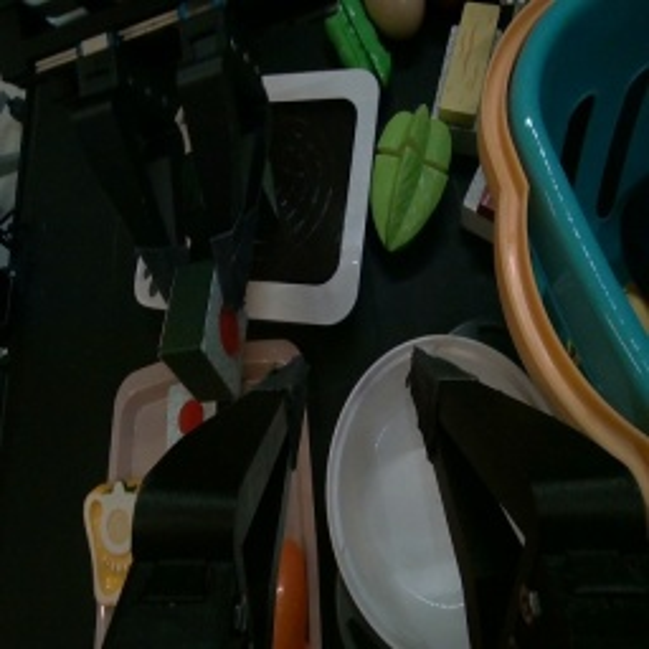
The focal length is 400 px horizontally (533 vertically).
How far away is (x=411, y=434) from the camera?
293mm

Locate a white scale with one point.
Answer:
(318, 178)

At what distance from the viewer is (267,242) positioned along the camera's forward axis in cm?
33.2

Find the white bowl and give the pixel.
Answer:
(419, 508)

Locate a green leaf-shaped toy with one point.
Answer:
(411, 173)
